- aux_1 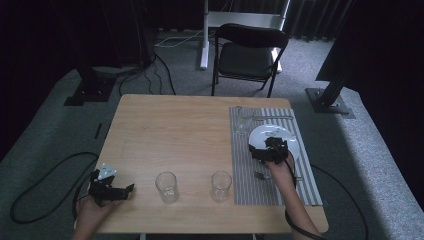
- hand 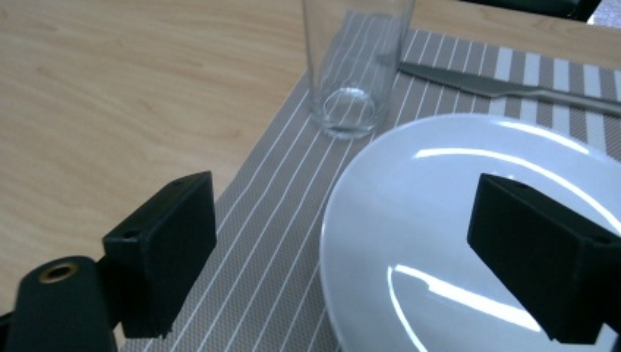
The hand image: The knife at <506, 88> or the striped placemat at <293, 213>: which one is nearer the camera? The striped placemat
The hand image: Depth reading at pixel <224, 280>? 7.1 in
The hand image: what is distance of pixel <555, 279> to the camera 2.7 in
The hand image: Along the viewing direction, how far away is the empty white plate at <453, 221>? 7.6 in
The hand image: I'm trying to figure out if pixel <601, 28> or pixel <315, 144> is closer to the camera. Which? Pixel <315, 144>
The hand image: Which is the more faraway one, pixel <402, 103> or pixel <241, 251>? Pixel <402, 103>
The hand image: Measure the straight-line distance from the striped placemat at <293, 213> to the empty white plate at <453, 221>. 3.9 in
